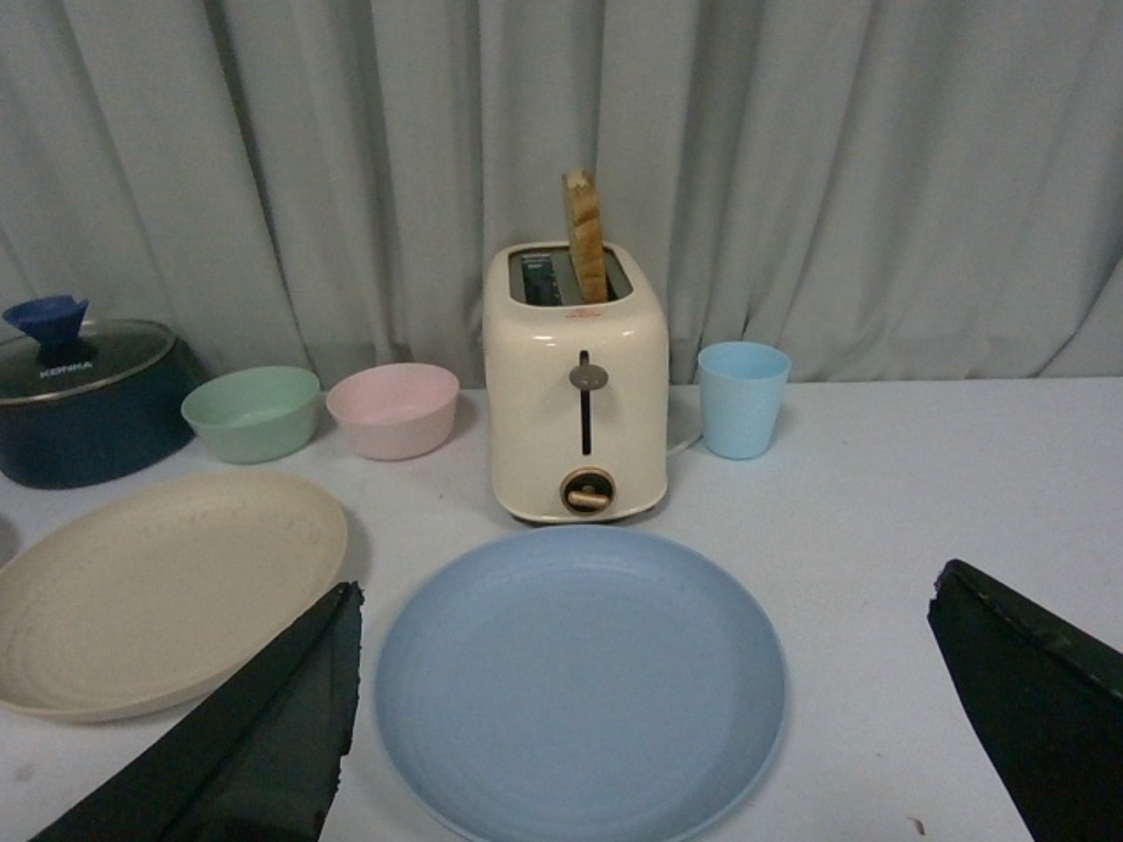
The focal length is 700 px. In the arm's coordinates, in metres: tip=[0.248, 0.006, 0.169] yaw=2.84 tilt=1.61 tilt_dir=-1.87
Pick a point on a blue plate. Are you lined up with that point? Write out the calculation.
Blue plate: at (579, 679)
Spot straight below the gripper: below the image
Gap right in the image ~ -0.006 m
Gap up in the image ~ 0.207 m
Image right, in the arm's axes = (cos(yaw), sin(yaw)) = (cos(2.84), sin(2.84)) = (-0.955, 0.297)
Image up, in the arm's axes = (-sin(yaw), cos(yaw)) = (-0.297, -0.955)
Move = gap right * image right + gap up * image up = -0.006 * (-0.955, 0.297) + 0.207 * (-0.297, -0.955) = (-0.056, -0.199) m
Goal = tip + move = (0.248, 0.006) + (-0.056, -0.199) = (0.192, -0.193) m
Distance to move = sqrt((-0.056)**2 + (-0.199)**2) = 0.207 m
Lined up (within 0.02 m)? 0.207 >= 0.02, so no
